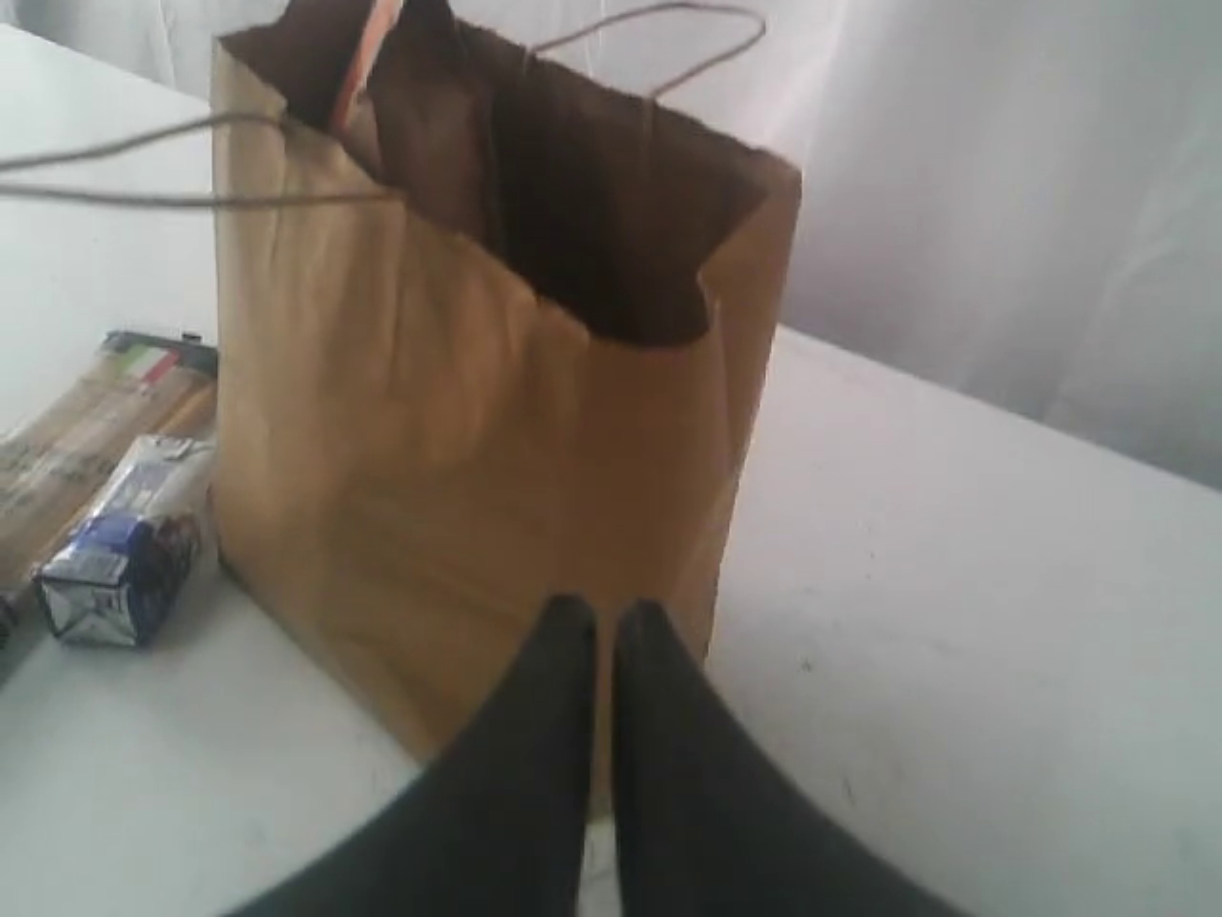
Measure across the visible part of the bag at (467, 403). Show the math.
Real span ≈ 28.5 cm
Edges: (398, 736), (540, 61)
Span in the image = √((540 − 398)² + (736 − 61)²) = 690 px
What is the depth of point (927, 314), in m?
0.766
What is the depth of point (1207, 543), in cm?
56.6
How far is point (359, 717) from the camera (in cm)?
42.2
